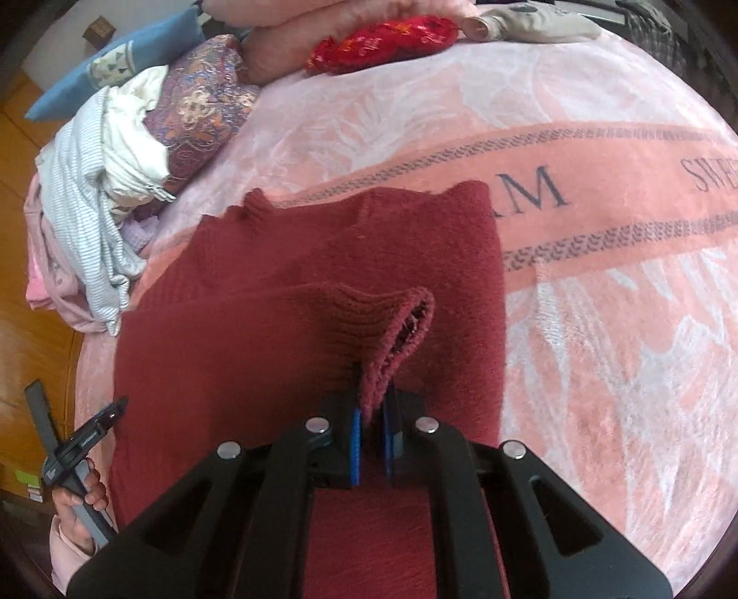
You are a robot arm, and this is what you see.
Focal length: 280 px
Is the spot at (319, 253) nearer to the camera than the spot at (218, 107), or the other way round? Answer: spot at (319, 253)
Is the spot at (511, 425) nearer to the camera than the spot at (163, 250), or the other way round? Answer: spot at (511, 425)
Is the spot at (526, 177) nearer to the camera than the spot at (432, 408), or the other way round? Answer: spot at (432, 408)
